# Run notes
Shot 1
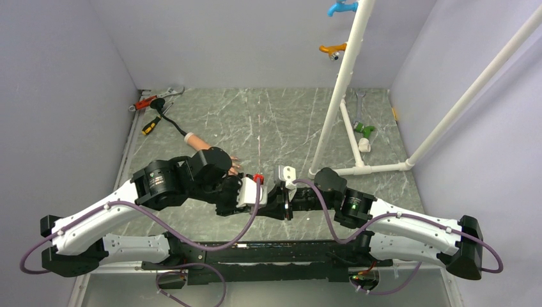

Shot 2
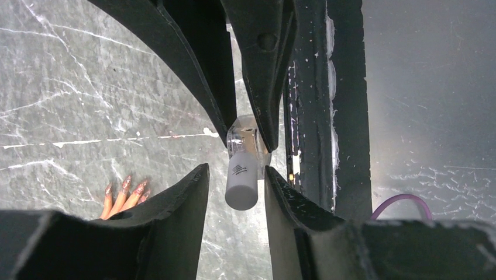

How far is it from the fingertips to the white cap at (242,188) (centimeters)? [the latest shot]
3.4 cm
